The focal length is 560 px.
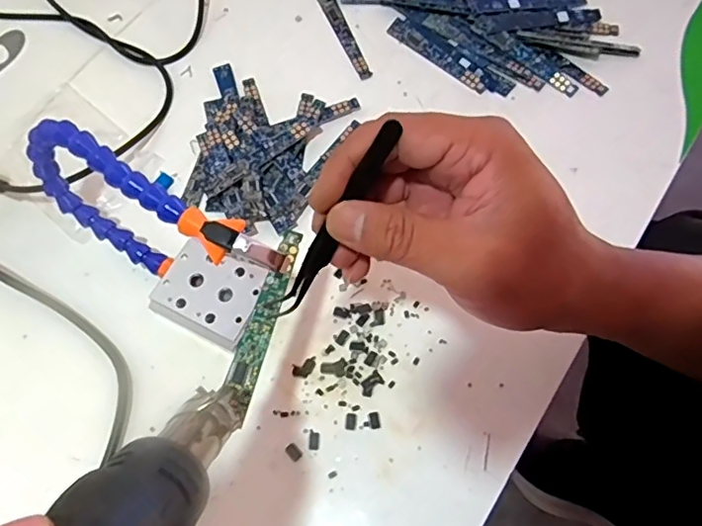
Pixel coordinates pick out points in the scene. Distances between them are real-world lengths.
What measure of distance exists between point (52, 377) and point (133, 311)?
0.066 m

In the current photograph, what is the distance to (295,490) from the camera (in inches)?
13.24

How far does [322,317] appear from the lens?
37.8 cm

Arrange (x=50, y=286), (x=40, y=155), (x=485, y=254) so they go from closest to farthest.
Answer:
(x=485, y=254) → (x=40, y=155) → (x=50, y=286)

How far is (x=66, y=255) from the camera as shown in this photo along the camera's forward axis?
40.5cm

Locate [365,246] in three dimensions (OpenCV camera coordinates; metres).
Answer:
(0.006, -0.007, 0.230)

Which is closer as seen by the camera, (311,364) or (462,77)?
(311,364)

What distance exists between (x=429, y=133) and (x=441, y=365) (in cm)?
18.1

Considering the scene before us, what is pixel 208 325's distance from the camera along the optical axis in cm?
35.6

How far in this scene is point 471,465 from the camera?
0.336 metres

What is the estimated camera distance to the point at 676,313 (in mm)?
261

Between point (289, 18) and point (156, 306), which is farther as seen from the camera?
point (289, 18)

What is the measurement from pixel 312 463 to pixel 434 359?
101mm

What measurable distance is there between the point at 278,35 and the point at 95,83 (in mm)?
159

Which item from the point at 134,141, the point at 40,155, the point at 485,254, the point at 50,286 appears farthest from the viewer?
the point at 134,141

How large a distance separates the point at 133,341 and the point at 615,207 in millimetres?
358

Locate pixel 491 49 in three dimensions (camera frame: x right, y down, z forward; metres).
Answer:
(0.114, -0.173, 0.452)

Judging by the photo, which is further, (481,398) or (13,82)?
(13,82)

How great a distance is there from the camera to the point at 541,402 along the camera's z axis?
0.348m

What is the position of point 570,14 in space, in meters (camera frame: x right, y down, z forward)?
(0.181, -0.206, 0.460)

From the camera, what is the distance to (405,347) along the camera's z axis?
36.7 cm

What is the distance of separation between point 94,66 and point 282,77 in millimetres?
160

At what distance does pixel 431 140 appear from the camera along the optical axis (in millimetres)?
227
